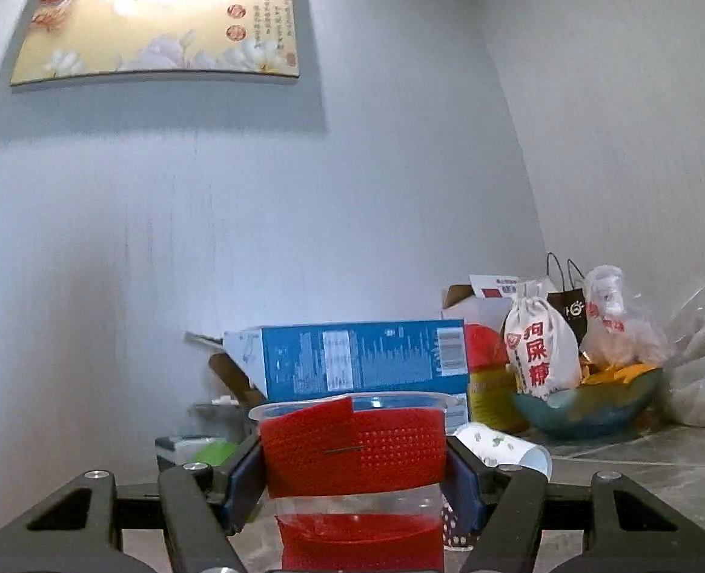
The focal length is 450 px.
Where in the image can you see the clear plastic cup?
(351, 458)

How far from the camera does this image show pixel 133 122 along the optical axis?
81.7 cm

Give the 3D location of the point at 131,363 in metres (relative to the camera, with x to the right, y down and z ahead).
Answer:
(-0.384, 0.125, 0.711)

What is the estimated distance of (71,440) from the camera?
0.63m

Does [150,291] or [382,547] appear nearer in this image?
[382,547]

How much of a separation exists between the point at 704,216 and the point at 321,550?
3.235 feet

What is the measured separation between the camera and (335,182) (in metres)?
0.96

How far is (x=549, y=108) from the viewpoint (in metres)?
1.11

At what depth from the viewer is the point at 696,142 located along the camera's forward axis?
72.1cm

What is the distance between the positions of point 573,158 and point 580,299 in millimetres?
384

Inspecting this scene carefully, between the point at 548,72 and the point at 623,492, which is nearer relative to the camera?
the point at 623,492

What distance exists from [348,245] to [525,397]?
492mm

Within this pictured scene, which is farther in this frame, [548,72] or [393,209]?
[548,72]

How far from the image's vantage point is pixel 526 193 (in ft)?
3.91

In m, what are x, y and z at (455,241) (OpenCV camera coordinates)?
(0.242, -0.109, 1.043)

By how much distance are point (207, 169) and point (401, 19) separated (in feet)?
2.63

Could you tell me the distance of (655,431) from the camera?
47.5cm

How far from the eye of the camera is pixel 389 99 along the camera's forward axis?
1.08 m
